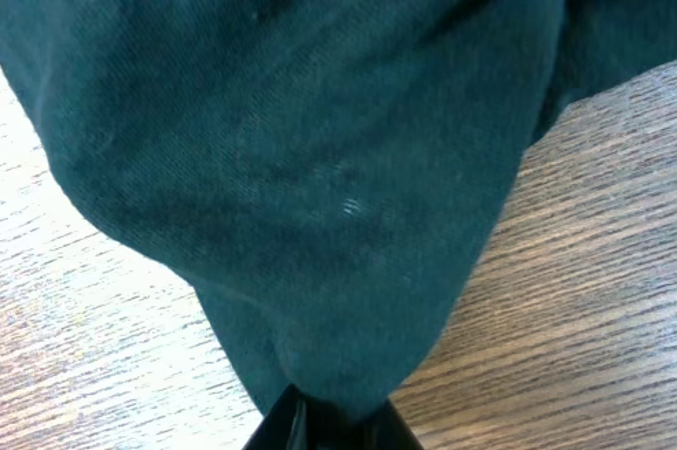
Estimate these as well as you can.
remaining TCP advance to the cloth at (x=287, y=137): 0.7 cm
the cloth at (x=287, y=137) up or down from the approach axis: up
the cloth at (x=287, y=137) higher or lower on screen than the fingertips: higher
